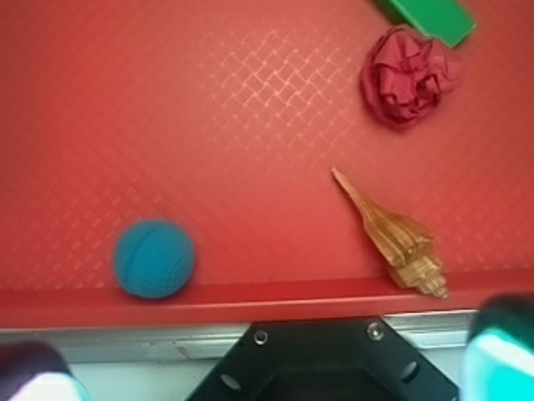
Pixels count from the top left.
- Guess how far the ball is from the lens.
- About 10 in.
